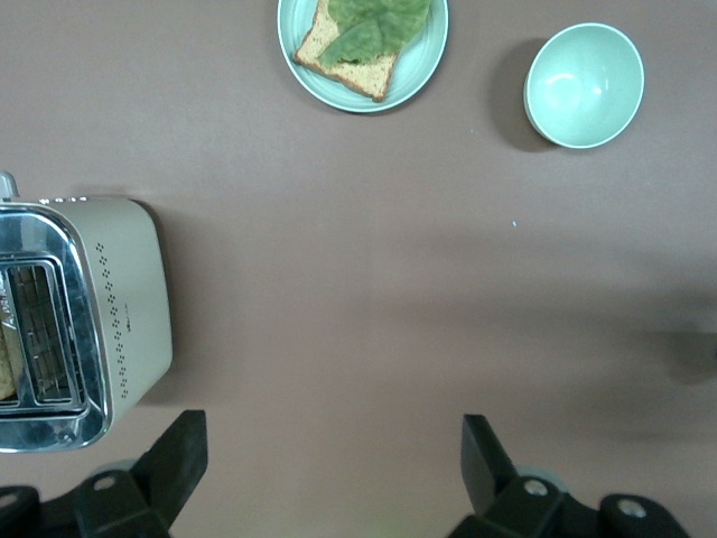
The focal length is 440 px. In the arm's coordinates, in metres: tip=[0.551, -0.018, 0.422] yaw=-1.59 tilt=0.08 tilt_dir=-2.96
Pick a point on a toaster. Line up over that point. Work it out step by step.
Toaster: pixel (85, 335)
Going straight down, the gripper lands at: (349, 268)
Error right in the image ~ -0.253 m
Error up in the image ~ -0.034 m
Image right, in the arm's axes = (cos(yaw), sin(yaw)) = (cos(-1.59), sin(-1.59)) = (-0.019, -1.000)
Image up, in the arm's axes = (-sin(yaw), cos(yaw)) = (1.000, -0.019)
Move = error right * image right + error up * image up = -0.253 * (-0.019, -1.000) + (-0.034) * (1.000, -0.019) = (-0.029, 0.254) m
New position = tip + move = (0.551, -0.018) + (-0.029, 0.254) = (0.522, 0.236) m
Distance to move = sqrt((-0.029)**2 + 0.254**2) = 0.256 m
Lined up to begin with (within 0.02 m)? 0.256 >= 0.02, so no
